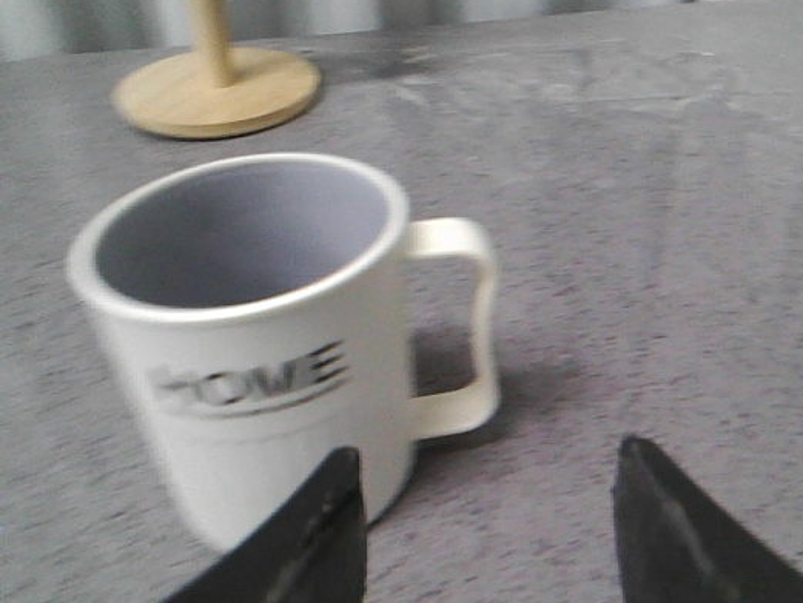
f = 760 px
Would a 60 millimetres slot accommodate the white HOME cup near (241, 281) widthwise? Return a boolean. False
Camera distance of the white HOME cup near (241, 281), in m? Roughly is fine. 0.24
